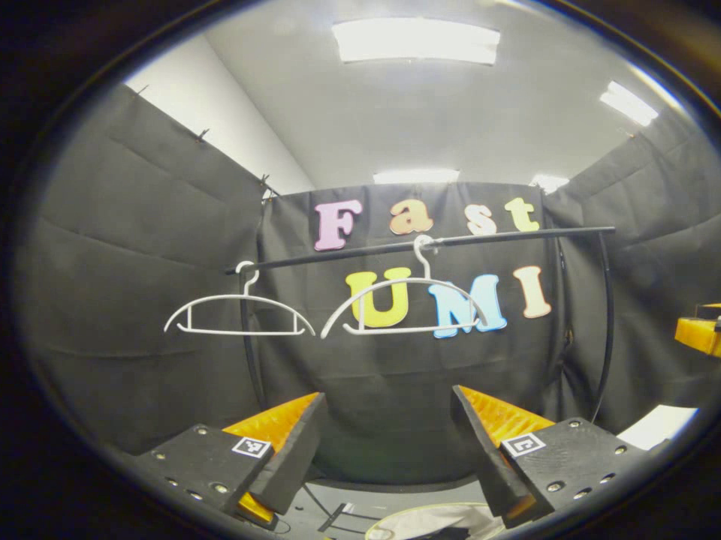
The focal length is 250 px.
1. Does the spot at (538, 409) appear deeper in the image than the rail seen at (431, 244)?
yes
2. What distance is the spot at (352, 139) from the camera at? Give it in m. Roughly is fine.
It's roughly 2.46 m from the lens.
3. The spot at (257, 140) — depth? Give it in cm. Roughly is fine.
Somewhere near 186 cm.
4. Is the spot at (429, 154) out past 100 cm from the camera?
yes
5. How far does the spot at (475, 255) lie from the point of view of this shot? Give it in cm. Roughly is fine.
Maybe 114 cm.
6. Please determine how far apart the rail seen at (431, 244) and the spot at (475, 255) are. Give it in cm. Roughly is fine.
They're about 81 cm apart.
